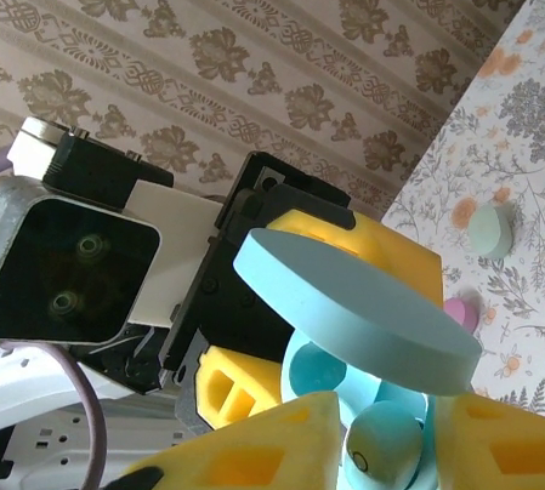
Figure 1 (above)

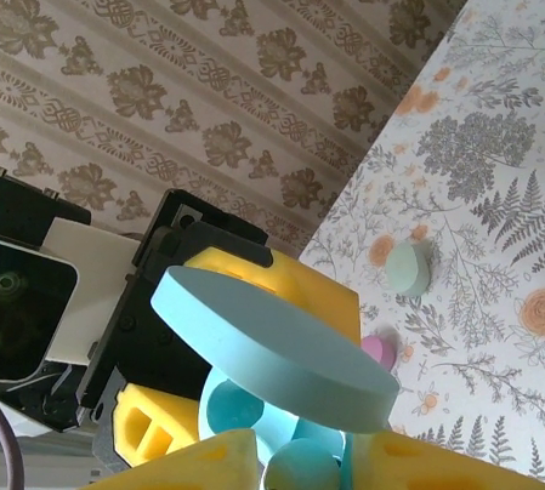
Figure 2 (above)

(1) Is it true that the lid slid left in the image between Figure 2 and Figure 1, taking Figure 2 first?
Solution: no
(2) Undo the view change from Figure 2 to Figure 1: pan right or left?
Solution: right
